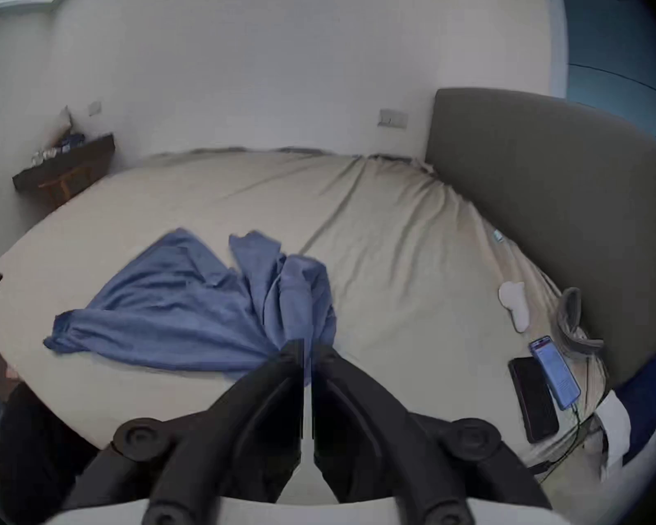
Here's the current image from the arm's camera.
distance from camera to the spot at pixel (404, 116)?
Around 119.9 cm
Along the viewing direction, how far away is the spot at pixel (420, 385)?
Around 29.3 cm
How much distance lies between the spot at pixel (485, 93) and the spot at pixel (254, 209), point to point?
Around 103.3 cm
